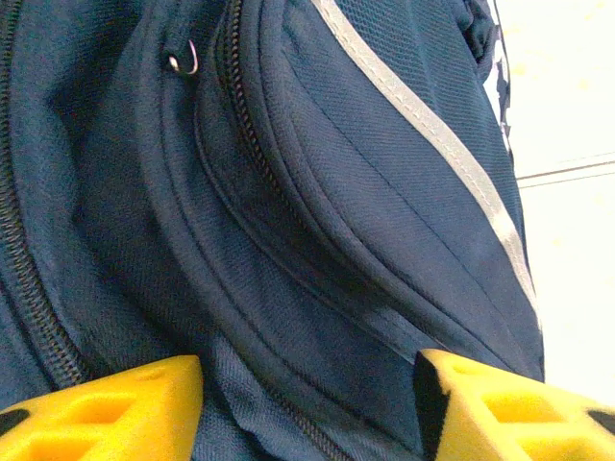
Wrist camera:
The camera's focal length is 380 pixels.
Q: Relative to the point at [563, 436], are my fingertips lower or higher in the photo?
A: Higher.
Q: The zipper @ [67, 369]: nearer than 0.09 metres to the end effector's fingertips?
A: Yes.
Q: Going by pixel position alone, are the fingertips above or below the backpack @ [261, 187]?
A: Below.
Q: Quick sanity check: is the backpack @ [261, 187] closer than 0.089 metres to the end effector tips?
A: Yes.
